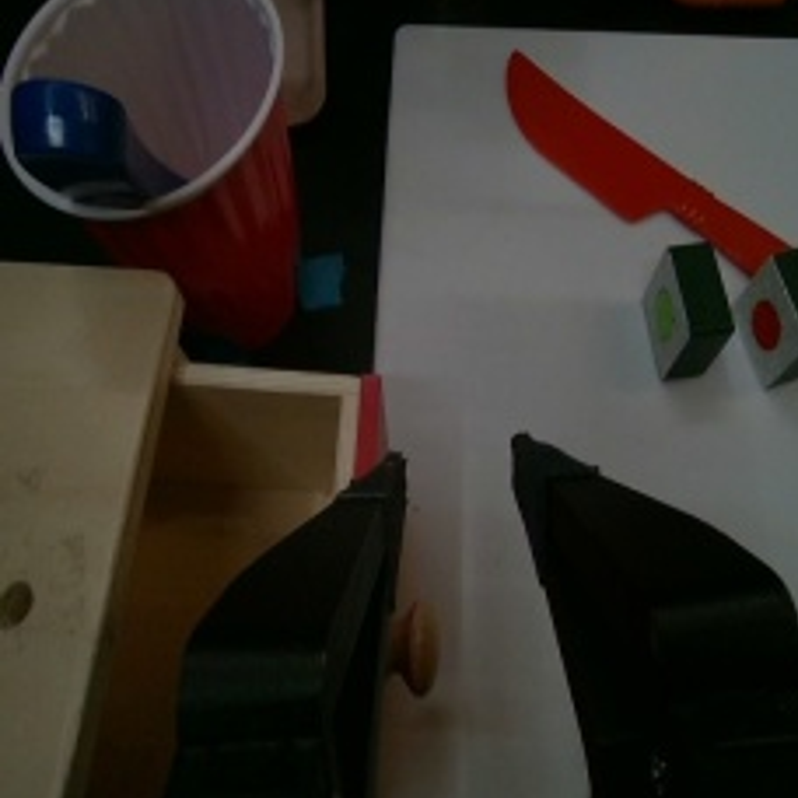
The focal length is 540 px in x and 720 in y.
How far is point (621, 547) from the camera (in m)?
0.086
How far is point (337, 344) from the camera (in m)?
0.248
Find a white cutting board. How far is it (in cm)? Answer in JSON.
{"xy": [512, 299], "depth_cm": 25.6}
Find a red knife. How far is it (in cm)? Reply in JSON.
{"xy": [635, 183], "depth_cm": 27.7}
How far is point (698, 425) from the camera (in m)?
0.236
